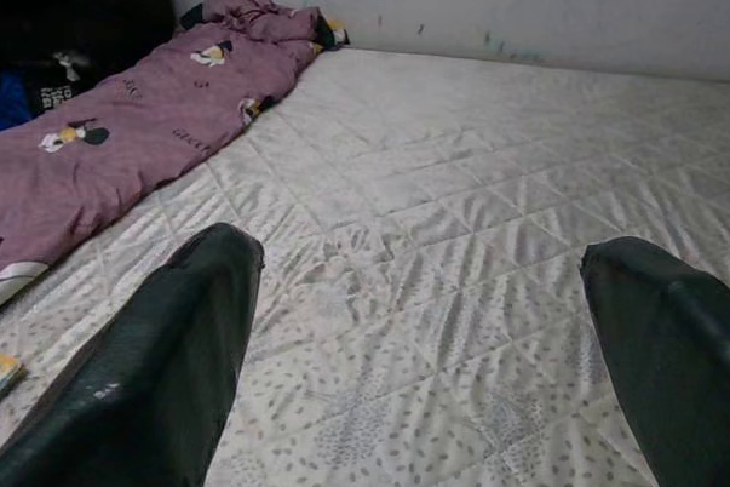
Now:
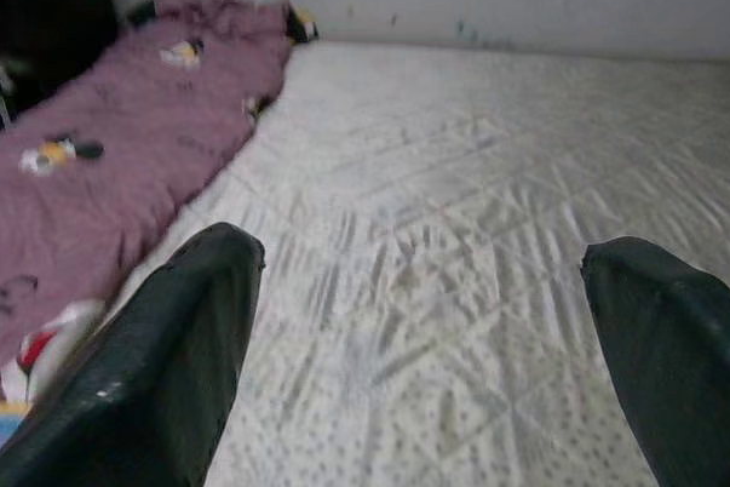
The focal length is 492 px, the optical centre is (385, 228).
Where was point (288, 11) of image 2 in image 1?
[317, 19]
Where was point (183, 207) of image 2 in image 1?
[153, 192]
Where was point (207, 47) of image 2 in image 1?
[235, 51]
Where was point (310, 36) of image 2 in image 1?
[339, 44]
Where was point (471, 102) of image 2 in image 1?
[469, 113]
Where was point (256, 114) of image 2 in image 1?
[254, 113]
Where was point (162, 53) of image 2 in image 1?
[193, 55]
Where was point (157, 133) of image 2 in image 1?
[159, 125]
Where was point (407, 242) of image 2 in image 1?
[334, 243]
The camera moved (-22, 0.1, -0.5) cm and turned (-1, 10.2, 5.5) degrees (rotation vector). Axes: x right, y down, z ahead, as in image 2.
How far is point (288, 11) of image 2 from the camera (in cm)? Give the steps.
Match in image 1: (317, 19)
Lens distortion: small
Corrected for the turn = (317, 19) rotated by (1, -10.2, -5.5) degrees = (202, 11)
Shift in x = 202 − 288 = -86 px
Pixels from centre = 202 − 385 = -183 px
Depth = (focal length × move right − pixels from centre × move ahead) / shift = (492 × (-22) − (-183) × (-0.5)) / (-86) = (-10824 − 91.5) / (-86) = -10915.5 / (-86) = 126.9 cm
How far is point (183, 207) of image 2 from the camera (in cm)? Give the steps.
Match in image 1: (153, 192)
Lens distortion: small
Corrected for the turn = (153, 192) rotated by (1, -10.2, -5.5) degrees = (31, 208)
Shift in x = 31 − 183 = -152 px
Pixels from centre = 31 − 385 = -354 px
Depth = (focal length × move right − pixels from centre × move ahead) / shift = (492 × (-22) − (-354) × (-0.5)) / (-152) = (-10824 − 177) / (-152) = -11001 / (-152) = 72.4 cm
